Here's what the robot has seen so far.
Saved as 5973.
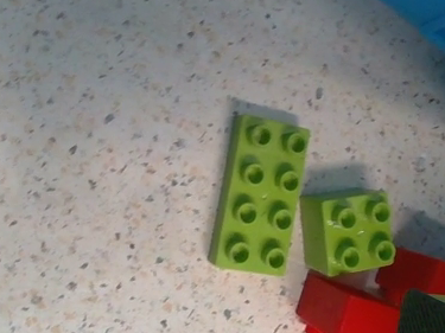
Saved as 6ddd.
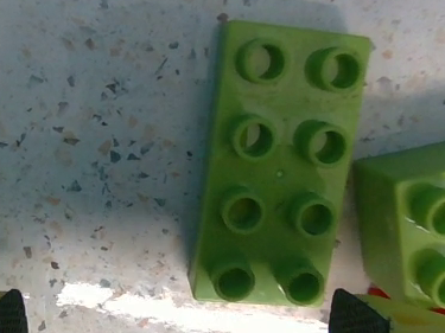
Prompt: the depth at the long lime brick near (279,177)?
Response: about 10.3 centimeters

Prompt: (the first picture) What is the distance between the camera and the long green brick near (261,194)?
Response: about 19.3 centimeters

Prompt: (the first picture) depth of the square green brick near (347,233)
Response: about 19.8 centimeters

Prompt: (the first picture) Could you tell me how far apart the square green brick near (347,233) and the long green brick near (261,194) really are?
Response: about 3.9 centimeters

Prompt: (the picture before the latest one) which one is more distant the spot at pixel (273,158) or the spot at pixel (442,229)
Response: the spot at pixel (442,229)

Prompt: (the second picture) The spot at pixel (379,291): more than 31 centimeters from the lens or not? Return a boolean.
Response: false

